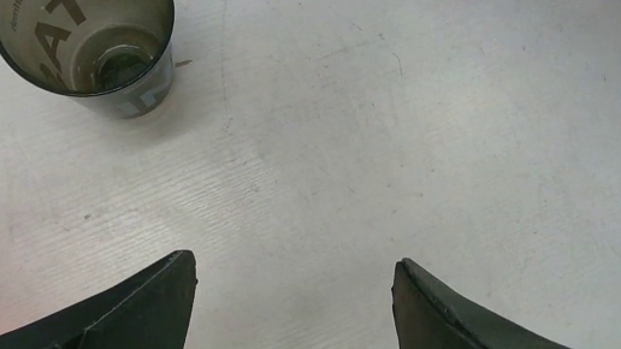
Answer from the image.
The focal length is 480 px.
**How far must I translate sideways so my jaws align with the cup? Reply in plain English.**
My estimate is 13.4 centimeters left.

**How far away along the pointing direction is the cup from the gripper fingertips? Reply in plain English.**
About 19.4 centimeters along the axis.

